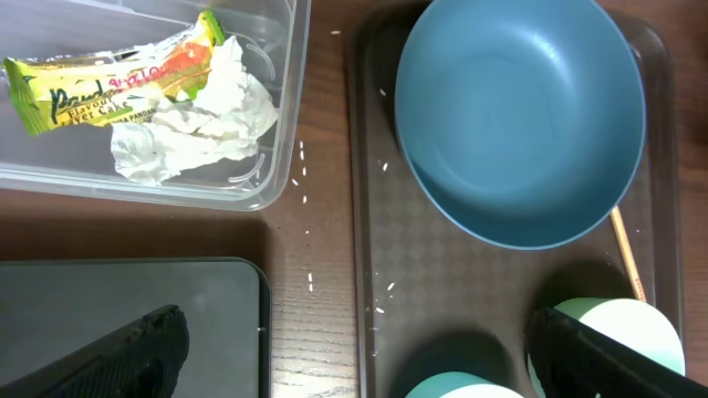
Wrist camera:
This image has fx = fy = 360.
Q1. am I lined up on the white tissue near <197, 133> to within 5 centimeters
Reply YES or NO.
A1. NO

Q2. What is the current distance between the fingertips and the black tray near <470, 285>?
A2. 22.6 centimeters

Q3. Along the gripper's forward direction, how far do the fingertips have left to the white tissue near <197, 133>?
A3. 14.6 centimeters

